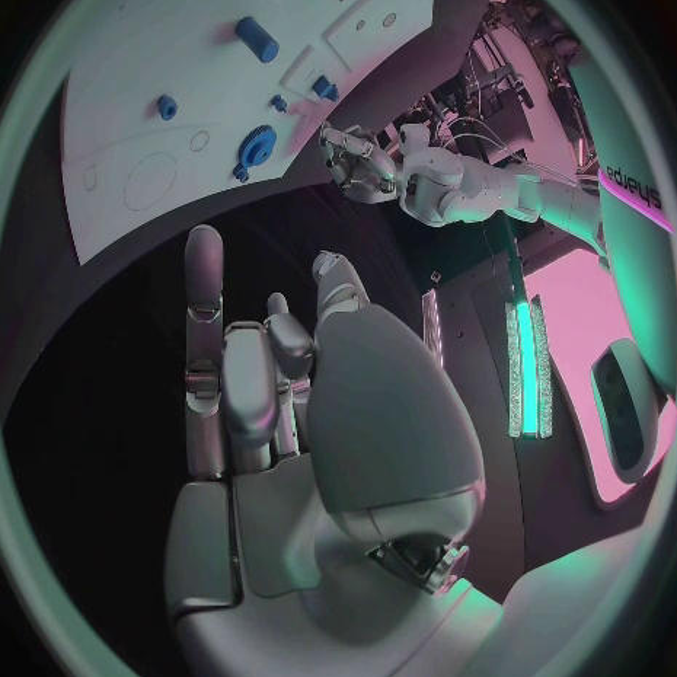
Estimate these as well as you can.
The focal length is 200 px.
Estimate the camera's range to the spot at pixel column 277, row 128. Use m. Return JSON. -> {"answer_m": 0.22}
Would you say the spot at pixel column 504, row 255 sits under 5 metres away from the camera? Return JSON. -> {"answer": true}
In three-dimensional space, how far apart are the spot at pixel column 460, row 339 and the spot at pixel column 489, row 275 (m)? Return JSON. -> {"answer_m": 1.07}
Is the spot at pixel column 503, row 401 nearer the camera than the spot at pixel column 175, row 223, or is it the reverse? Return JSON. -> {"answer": "spot at pixel column 175, row 223"}
